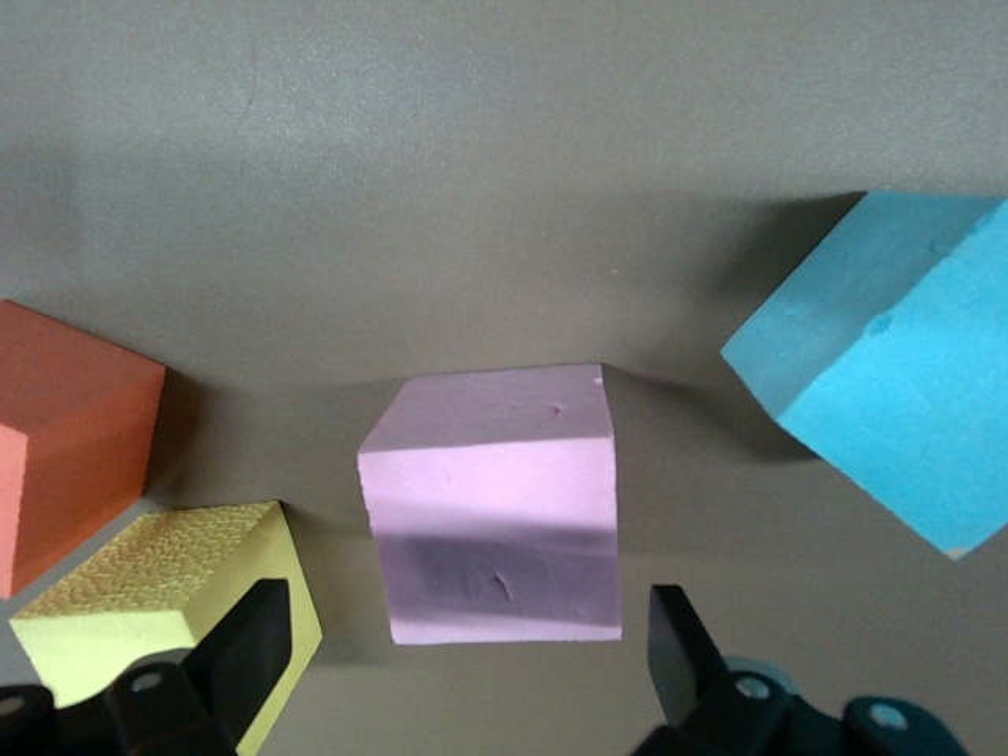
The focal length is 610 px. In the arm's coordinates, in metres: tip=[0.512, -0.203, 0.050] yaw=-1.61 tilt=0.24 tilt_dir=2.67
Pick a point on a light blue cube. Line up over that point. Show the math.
Light blue cube: pixel (873, 355)
Spot straight below the gripper: (470, 615)
Offset right in the image ≈ 0.091 m
Offset up in the image ≈ 0.074 m
Image right, in the arm's axes = (cos(yaw), sin(yaw)) = (cos(-1.61), sin(-1.61)) = (-0.039, -0.999)
Image up, in the arm's axes = (-sin(yaw), cos(yaw)) = (0.999, -0.039)
Move = offset right · image right + offset up · image up = 0.091 · (-0.039, -0.999) + 0.074 · (0.999, -0.039) = (0.070, -0.094) m
Target = tip + move = (0.512, -0.203) + (0.070, -0.094) = (0.582, -0.297) m
Length of the move = √(0.070² + (-0.094)²) = 0.117 m
Lined up already (within 0.02 m)? 0.117 ≥ 0.02, so no
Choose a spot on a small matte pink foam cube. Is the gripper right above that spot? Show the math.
Small matte pink foam cube: pixel (489, 468)
Spot straight below the gripper: (470, 615)
Offset right in the image ≈ 0.006 m
Offset up in the image ≈ 0.044 m
Image right, in the arm's axes = (cos(yaw), sin(yaw)) = (cos(-1.61), sin(-1.61)) = (-0.039, -0.999)
Image up, in the arm's axes = (-sin(yaw), cos(yaw)) = (0.999, -0.039)
Move = offset right · image right + offset up · image up = 0.006 · (-0.039, -0.999) + 0.044 · (0.999, -0.039) = (0.044, -0.008) m
Target = tip + move = (0.512, -0.203) + (0.044, -0.008) = (0.556, -0.211) m
Length of the move = √(0.044² + (-0.008)²) = 0.045 m
Lined up (within 0.02 m)? 0.045 ≥ 0.02, so no
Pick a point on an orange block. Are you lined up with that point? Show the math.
Orange block: pixel (79, 397)
Spot straight below the gripper: (470, 615)
Offset right in the image ≈ -0.121 m
Offset up in the image ≈ 0.053 m
Image right, in the arm's axes = (cos(yaw), sin(yaw)) = (cos(-1.61), sin(-1.61)) = (-0.039, -0.999)
Image up, in the arm's axes = (-sin(yaw), cos(yaw)) = (0.999, -0.039)
Move = offset right · image right + offset up · image up = -0.121 · (-0.039, -0.999) + 0.053 · (0.999, -0.039) = (0.058, 0.119) m
Target = tip + move = (0.512, -0.203) + (0.058, 0.119) = (0.570, -0.084) m
Length of the move = √(0.058² + 0.119²) = 0.132 m
Lined up (within 0.02 m)? 0.132 ≥ 0.02, so no
